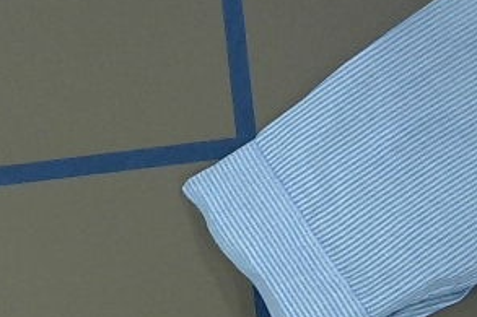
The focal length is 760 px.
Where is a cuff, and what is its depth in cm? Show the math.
Pixel: (256, 223)
Edges: (251, 280), (315, 238)
Apparent span = √((315 - 251)² + (280 - 238)²) = 77 px
Real span ≈ 3.7 cm
Depth = focal length × real span / apparent span = 760 × 3.7 / 77 = 36.5 cm
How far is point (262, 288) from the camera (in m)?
0.37
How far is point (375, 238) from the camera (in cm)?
36.4
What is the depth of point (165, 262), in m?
0.38
